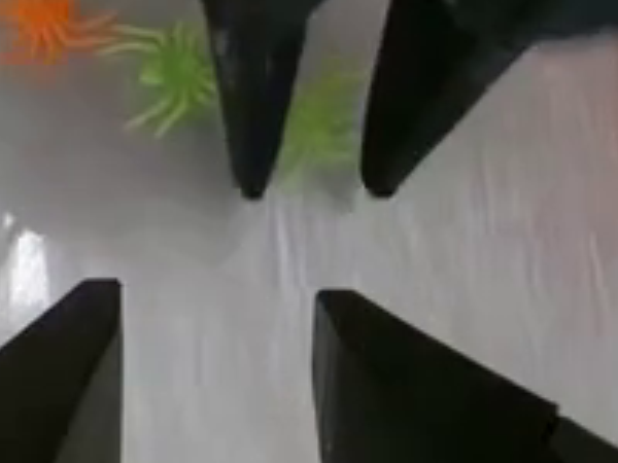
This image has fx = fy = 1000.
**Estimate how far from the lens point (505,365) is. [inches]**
about 10.3 inches

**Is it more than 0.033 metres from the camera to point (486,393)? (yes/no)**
yes

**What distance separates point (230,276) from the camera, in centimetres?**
about 23.2 centimetres

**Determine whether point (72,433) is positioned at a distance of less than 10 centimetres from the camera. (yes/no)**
yes

